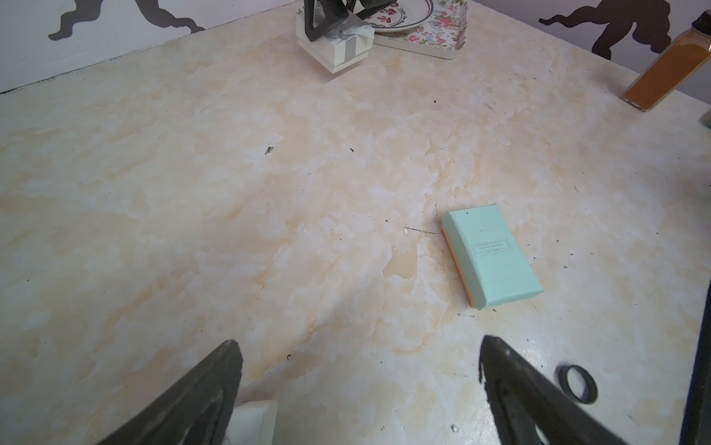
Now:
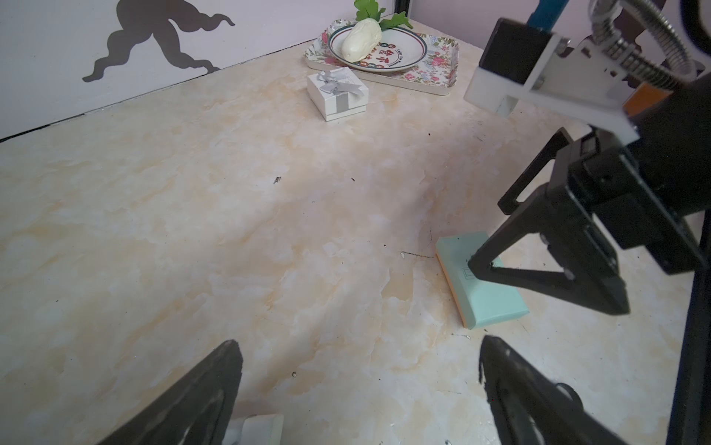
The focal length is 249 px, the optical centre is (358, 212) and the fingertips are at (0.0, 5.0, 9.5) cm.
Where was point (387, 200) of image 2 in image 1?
[389, 172]
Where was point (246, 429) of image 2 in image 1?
[237, 417]
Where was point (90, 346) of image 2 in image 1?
[67, 329]
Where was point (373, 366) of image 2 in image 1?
[374, 348]
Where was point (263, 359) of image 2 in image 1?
[256, 341]
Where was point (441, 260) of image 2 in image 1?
[448, 236]
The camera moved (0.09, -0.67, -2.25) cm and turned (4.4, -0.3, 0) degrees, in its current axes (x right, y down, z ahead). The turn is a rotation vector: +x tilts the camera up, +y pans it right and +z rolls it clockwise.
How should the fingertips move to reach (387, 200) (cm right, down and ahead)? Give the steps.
Match in image 1: (389, 172)
Lens distortion: small
With the camera's turn undone = (389, 172) rotated by (-4.4, 0.3, 0) degrees = (390, 191)
Parallax in y = 191 - 200 = -9 px, too small to triangulate
Estimated depth ≈ 31.0 cm
Right of the camera ≈ 3.6 cm
Down from the camera ≈ -1.3 cm
From the fingertips = (right, down, depth) - fingertips = (3.6, -1.3, 31.0) - (0.0, 5.0, 9.5) = (3.6, -6.3, 21.5) cm
Between the fingers? no
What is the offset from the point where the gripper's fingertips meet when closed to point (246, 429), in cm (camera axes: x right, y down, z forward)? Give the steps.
Match in image 1: (237, 417)
Lens distortion: small
With the camera's turn undone = (237, 417) rotated by (-4.4, 0.3, 0) degrees = (230, 451)
Parallax in y = 451 - 429 = 22 px
Pixels from centre = 451 - 212 = 239 px
Depth = (focal length × move down - pixels from centre × move ahead) / parallax = (249 × (-0.67) - 239 × (-2.25)) / 22 = (-166.83 - (-537.75)) / 22 = 370.92 / 22 = 16.9 cm
Right of the camera ≈ -7.6 cm
Down from the camera ≈ 13.8 cm
From the fingertips = (right, down, depth) - fingertips = (-7.6, 13.8, 16.9) - (0.0, 5.0, 9.5) = (-7.6, 8.8, 7.4) cm
Between the fingers? no
